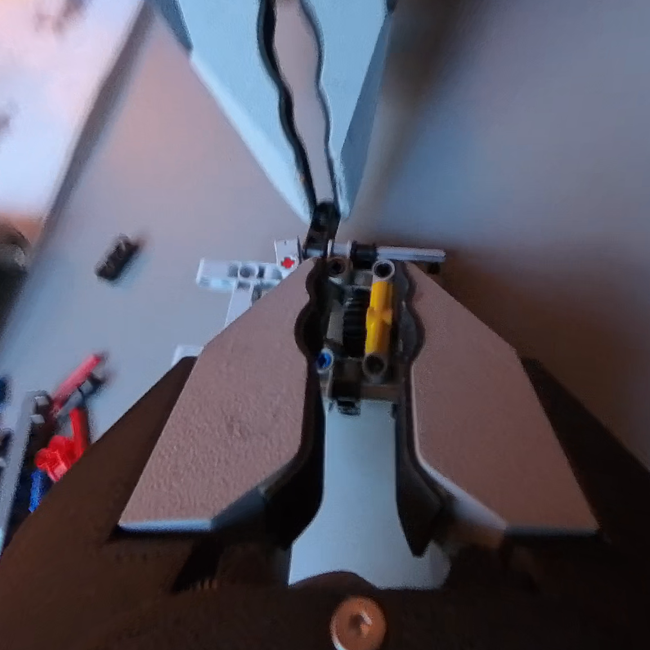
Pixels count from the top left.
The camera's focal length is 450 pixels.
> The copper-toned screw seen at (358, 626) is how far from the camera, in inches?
2.1
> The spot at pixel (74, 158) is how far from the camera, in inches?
10.8
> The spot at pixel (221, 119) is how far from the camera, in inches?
9.4
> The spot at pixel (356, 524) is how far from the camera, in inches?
5.8
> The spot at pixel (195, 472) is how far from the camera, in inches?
2.9
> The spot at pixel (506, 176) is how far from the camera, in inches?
6.4
